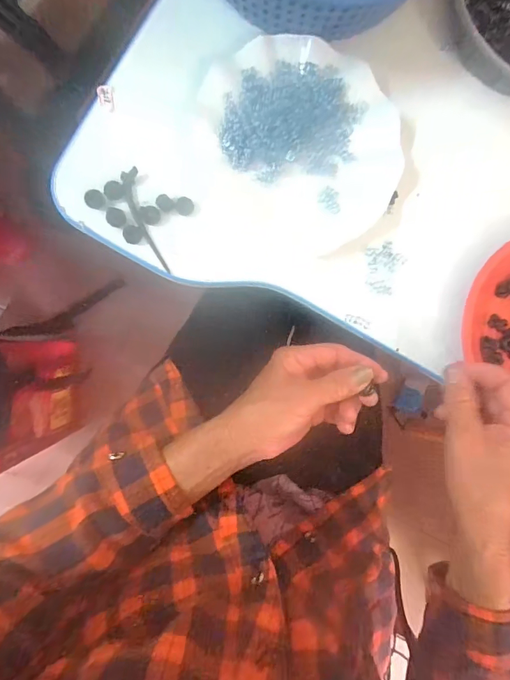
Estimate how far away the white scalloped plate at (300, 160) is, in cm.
37.9
